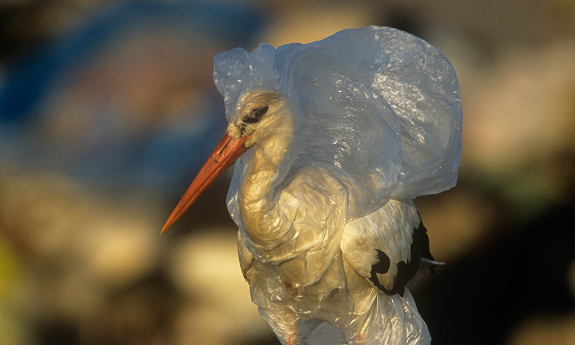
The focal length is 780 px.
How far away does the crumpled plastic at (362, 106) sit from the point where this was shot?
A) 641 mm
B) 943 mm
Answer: B
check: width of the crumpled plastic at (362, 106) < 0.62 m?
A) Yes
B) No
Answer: A
